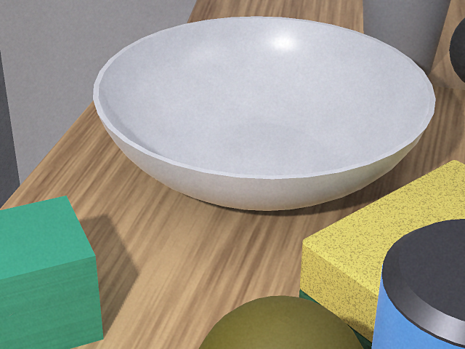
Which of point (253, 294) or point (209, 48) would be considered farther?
point (209, 48)

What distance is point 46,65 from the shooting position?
6.617 ft

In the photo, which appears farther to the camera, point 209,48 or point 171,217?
point 209,48

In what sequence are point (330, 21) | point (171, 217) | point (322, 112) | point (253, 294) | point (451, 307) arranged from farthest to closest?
1. point (330, 21)
2. point (322, 112)
3. point (171, 217)
4. point (253, 294)
5. point (451, 307)

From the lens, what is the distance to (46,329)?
0.387m

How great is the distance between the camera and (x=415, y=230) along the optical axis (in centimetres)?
25.2

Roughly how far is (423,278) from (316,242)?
0.171 meters

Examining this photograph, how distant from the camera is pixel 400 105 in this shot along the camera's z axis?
0.523 metres

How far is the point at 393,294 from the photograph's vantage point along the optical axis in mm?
234

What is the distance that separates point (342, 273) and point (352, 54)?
21.0 centimetres

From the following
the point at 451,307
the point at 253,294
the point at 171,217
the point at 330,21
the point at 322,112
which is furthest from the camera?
the point at 330,21

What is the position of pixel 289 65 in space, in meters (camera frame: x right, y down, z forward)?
(0.037, -0.071, 0.578)

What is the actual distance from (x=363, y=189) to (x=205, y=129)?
0.107 meters

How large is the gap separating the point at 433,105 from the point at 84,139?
210 millimetres

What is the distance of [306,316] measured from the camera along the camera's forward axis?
0.319 m

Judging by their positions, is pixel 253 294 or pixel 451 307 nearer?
pixel 451 307

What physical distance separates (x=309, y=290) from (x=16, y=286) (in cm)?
13.4

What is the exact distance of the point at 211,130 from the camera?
55.0 cm

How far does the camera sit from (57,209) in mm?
404

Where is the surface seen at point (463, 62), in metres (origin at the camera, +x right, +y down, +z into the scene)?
(0.151, -0.073, 0.581)

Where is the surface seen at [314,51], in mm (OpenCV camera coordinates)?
(53, -79, 574)

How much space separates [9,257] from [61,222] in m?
0.030

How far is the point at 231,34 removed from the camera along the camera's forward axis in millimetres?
578
